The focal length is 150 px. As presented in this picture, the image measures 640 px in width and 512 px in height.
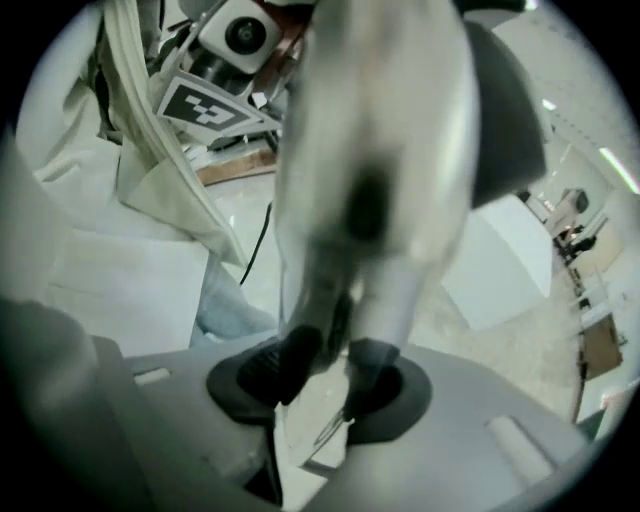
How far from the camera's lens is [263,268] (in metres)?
1.03

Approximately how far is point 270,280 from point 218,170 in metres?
2.15

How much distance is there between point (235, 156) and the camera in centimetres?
189.1

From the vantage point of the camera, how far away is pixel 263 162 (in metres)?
2.08

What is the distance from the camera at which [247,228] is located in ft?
4.22

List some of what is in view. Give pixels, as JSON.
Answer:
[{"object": "wand", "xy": [371, 151]}]

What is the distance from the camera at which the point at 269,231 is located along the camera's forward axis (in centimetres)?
125.5

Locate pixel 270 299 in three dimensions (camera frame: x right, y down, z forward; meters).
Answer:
(-0.316, 0.278, 0.891)

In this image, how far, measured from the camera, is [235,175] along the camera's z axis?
204.8 centimetres

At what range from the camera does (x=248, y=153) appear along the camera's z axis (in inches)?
75.38

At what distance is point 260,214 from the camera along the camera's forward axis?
1404 millimetres

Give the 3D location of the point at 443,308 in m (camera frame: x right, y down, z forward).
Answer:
(0.817, 0.360, 0.818)
